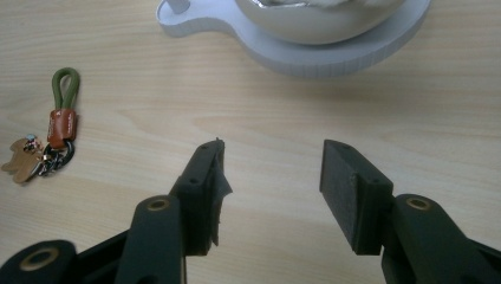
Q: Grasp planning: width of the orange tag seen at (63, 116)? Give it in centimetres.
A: 2.4 centimetres wide.
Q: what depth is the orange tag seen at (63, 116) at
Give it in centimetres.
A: The depth is 24.7 centimetres.
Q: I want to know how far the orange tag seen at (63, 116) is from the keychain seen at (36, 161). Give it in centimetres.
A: ~4.9 centimetres
